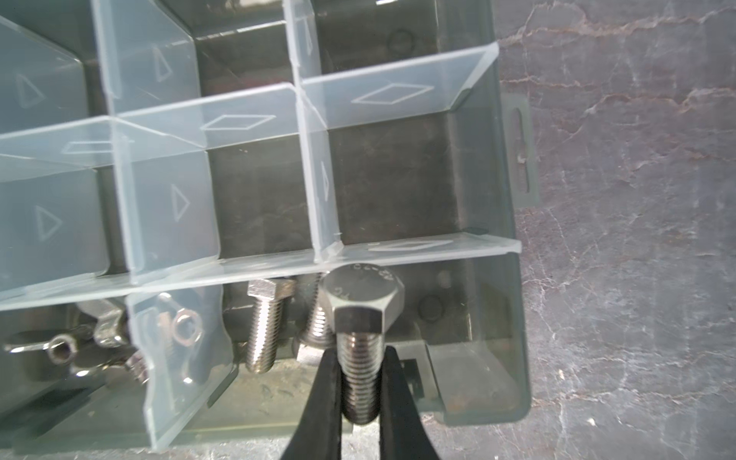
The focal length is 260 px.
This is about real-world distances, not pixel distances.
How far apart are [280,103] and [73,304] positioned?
18.2 centimetres

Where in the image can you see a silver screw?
(364, 303)

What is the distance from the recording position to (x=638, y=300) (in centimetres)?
14.2

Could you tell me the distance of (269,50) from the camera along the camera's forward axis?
0.15 m

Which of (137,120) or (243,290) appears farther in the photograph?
(243,290)

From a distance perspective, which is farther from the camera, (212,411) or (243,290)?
(243,290)

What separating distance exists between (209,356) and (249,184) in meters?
0.09

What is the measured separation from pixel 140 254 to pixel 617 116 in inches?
9.42

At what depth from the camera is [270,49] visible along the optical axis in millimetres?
148

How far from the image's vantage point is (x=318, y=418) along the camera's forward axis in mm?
59

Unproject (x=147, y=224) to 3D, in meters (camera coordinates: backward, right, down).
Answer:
(-0.105, -0.087, 0.002)

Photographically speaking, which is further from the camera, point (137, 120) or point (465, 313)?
point (465, 313)

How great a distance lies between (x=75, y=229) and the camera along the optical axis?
14.2 cm

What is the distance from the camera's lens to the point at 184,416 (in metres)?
0.12

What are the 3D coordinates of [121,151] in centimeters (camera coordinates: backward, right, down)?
(-9.8, -9.1, -2.4)

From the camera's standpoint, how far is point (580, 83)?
0.14m

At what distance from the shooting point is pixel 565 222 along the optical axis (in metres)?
0.14

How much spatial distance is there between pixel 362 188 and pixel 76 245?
0.16m
